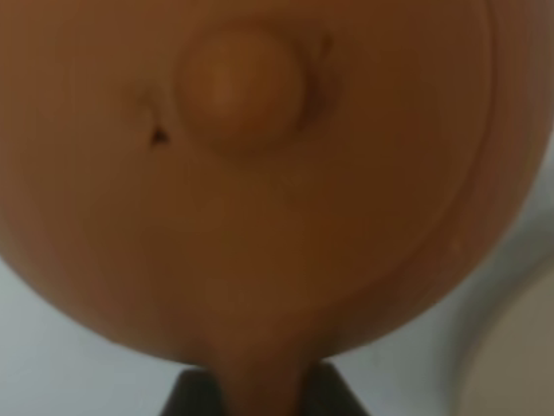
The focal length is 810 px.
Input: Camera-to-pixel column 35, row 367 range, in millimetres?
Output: About 212 mm.
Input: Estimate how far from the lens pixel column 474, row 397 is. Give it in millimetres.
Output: About 227 mm.
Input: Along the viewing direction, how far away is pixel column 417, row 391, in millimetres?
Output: About 225 mm.
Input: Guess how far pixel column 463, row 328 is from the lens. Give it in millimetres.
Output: About 223 mm.
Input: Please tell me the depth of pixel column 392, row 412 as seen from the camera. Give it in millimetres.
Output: About 225 mm.
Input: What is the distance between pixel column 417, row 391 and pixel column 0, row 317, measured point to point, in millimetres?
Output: About 114 mm.
